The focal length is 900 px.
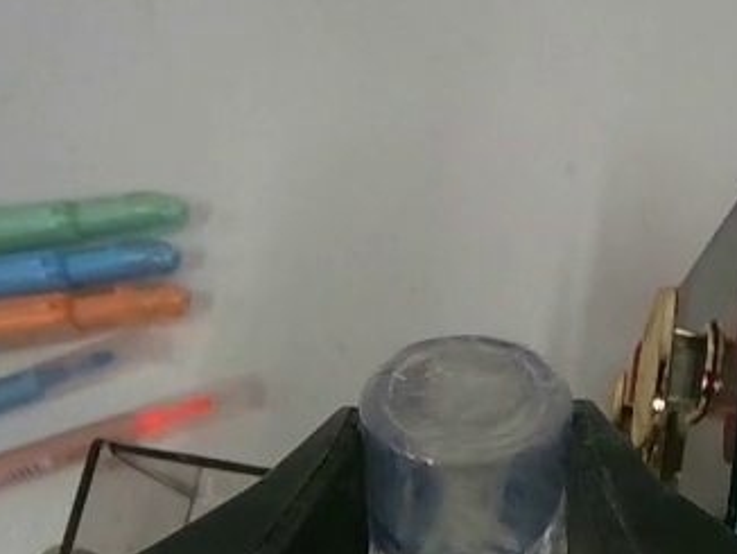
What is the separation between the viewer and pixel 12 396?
326 mm

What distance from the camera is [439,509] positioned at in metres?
0.13

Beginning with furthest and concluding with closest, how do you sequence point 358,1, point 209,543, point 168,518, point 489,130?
point 358,1 > point 489,130 > point 168,518 > point 209,543

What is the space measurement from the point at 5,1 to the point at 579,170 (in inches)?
9.77

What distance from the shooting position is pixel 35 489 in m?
0.32

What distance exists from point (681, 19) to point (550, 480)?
304 millimetres

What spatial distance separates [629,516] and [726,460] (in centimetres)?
9.2

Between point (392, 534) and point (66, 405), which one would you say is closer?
point (392, 534)

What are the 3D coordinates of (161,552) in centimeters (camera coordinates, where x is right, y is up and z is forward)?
(-2.0, -2.7, 9.0)

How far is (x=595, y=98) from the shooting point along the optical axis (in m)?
0.36

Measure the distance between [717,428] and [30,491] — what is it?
0.779 ft

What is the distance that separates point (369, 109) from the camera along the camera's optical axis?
36.9 centimetres

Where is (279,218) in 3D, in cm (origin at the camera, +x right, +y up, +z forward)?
(-3.3, 2.2, 35.3)

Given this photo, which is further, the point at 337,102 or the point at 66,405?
the point at 337,102

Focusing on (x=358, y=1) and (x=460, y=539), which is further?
(x=358, y=1)

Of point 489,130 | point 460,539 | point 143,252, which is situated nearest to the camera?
point 460,539

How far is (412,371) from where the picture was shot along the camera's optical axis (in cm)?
14.5

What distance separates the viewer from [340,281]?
0.34 m

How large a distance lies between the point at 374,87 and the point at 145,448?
0.547 feet

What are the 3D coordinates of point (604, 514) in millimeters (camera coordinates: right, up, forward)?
(25, -26, 93)

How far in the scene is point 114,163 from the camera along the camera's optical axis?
0.37 metres

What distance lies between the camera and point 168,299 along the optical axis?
0.33m

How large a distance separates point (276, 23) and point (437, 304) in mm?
142
